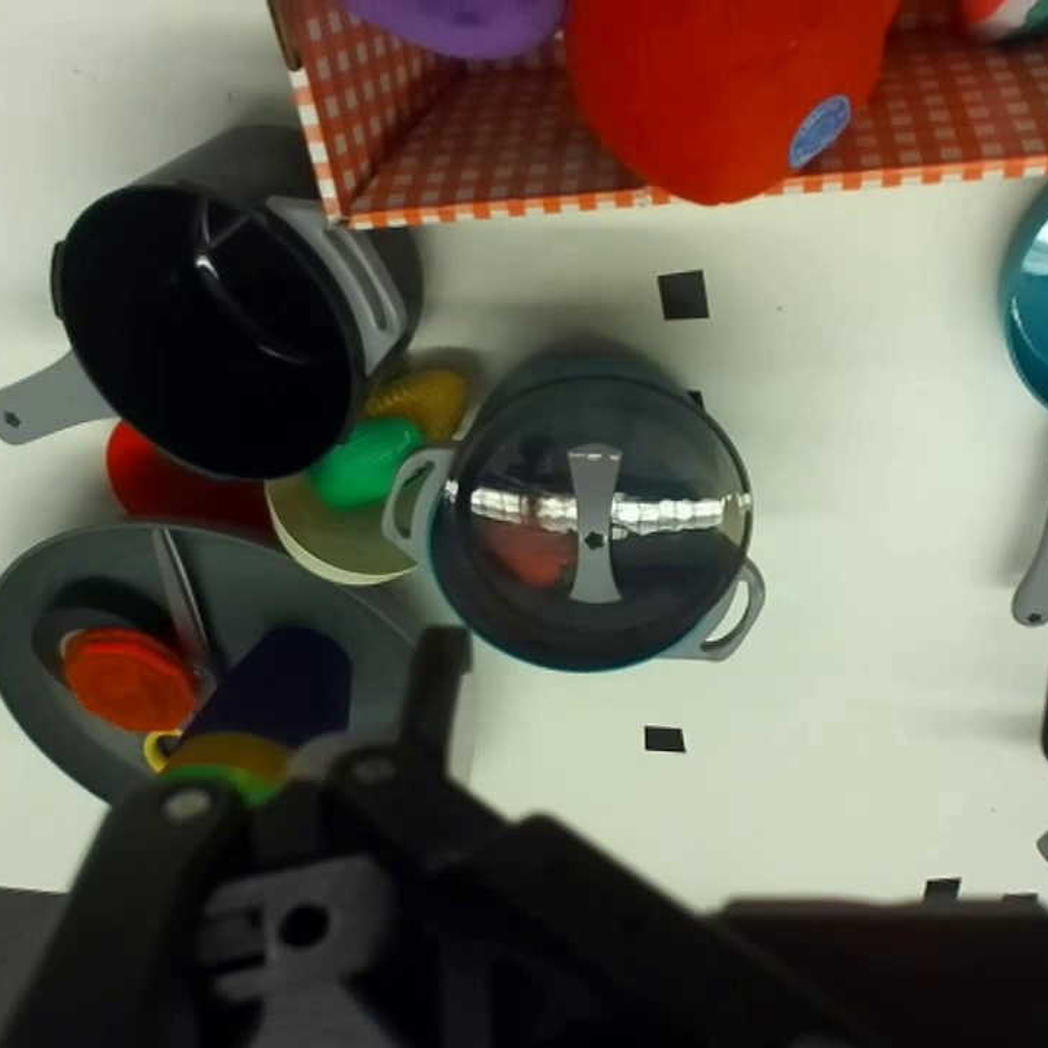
The estimated width of the black lid at (x=591, y=521) is 4.4 inches.
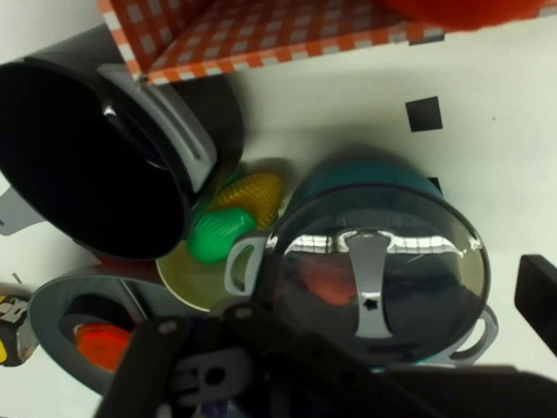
The estimated width of the small black square at (x=423, y=108) is 0.7 inches.
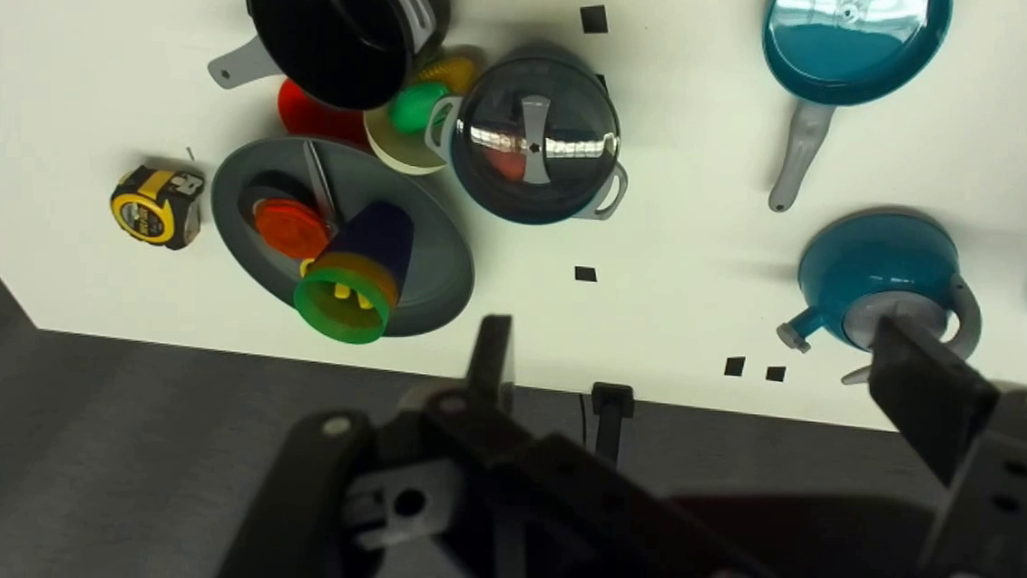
The estimated width of the lid at (x=535, y=139) is 4.4 inches.
